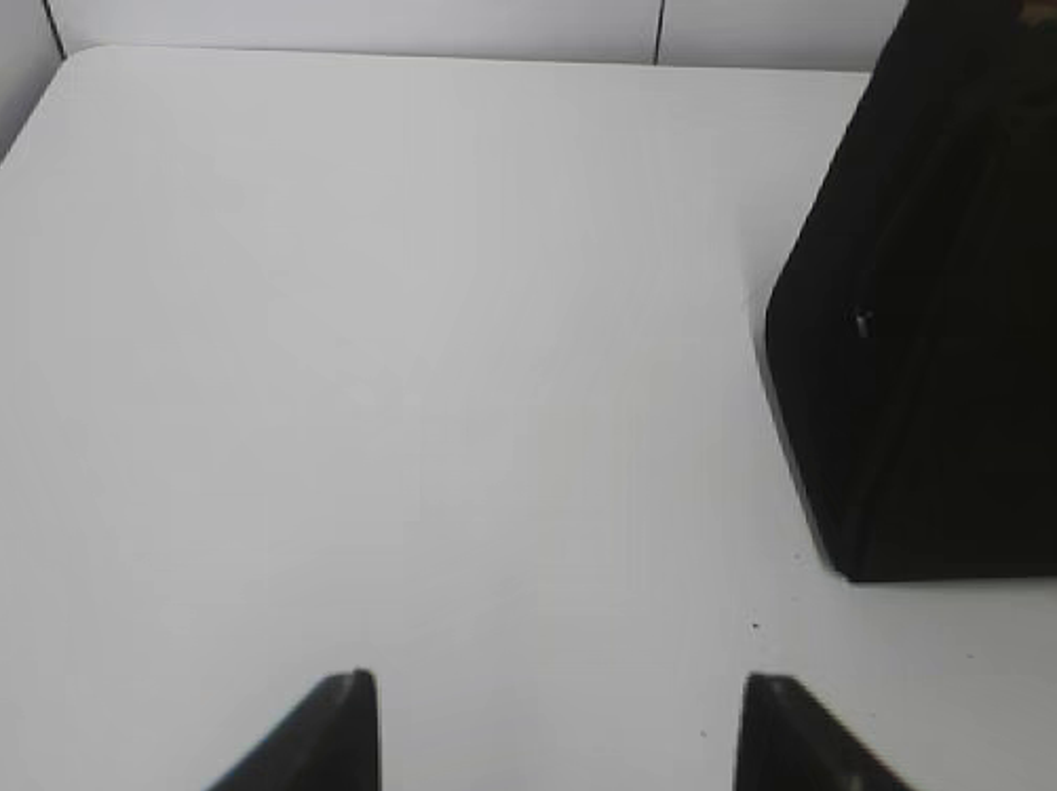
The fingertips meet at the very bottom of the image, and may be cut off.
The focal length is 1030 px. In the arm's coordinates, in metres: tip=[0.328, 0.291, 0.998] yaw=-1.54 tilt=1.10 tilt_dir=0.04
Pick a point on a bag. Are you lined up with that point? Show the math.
Bag: at (982, 317)
Spot straight below the gripper: below the picture
Offset right in the picture ≈ 0.143 m
Offset up in the picture ≈ 0.220 m
Picture right, in the arm's axes = (cos(yaw), sin(yaw)) = (cos(-1.54), sin(-1.54)) = (0.031, -1.000)
Picture up, in the arm's axes = (-sin(yaw), cos(yaw)) = (1.000, 0.031)
Move = offset right · picture right + offset up · picture up = 0.143 · (0.031, -1.000) + 0.220 · (1.000, 0.031) = (0.224, -0.136) m
New position = tip + move = (0.328, 0.291) + (0.224, -0.136) = (0.552, 0.155) m
Length of the move = √(0.224² + (-0.136)²) = 0.262 m
Lined up (within 0.02 m)? 0.262 ≥ 0.02, so no
